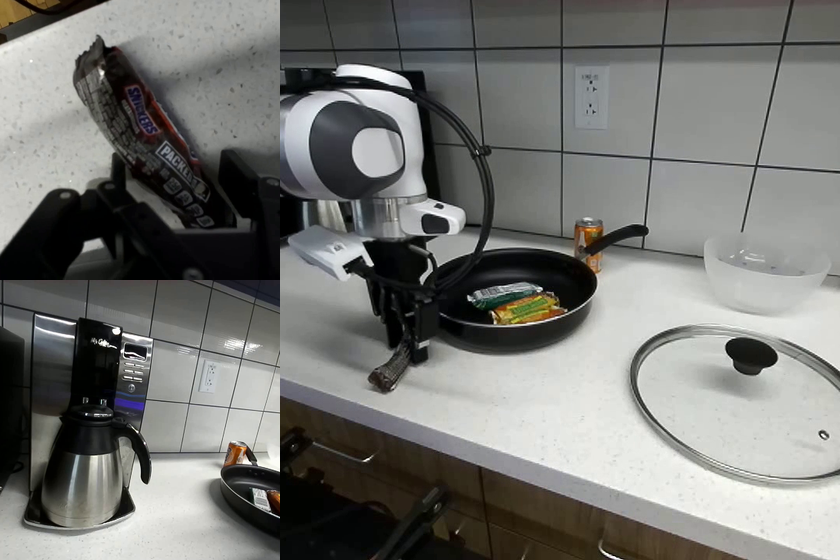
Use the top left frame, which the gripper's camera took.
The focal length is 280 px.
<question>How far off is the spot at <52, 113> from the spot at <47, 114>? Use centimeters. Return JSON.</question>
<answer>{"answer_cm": 0.3}</answer>
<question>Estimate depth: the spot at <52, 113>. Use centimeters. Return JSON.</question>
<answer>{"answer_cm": 16.3}</answer>
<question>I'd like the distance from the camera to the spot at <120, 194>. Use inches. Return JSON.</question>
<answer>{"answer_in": 4.6}</answer>
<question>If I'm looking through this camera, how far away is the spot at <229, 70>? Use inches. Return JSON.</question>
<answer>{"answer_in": 6.3}</answer>
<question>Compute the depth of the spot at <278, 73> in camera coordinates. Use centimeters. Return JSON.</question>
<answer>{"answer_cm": 16.2}</answer>
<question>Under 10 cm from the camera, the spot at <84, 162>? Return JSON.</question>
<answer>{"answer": false}</answer>
